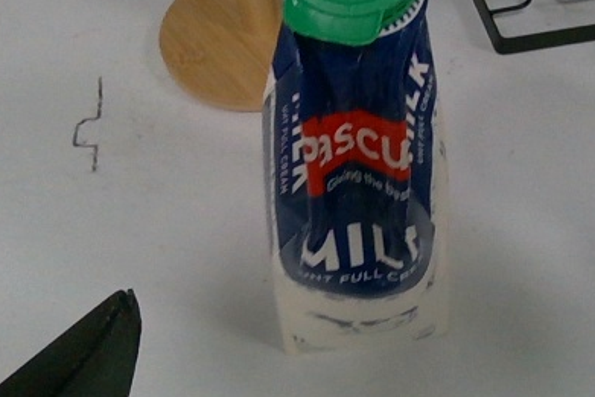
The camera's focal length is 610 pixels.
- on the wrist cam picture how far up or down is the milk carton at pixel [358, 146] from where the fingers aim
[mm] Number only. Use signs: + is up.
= 7
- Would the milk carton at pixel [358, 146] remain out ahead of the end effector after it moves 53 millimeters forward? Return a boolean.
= False
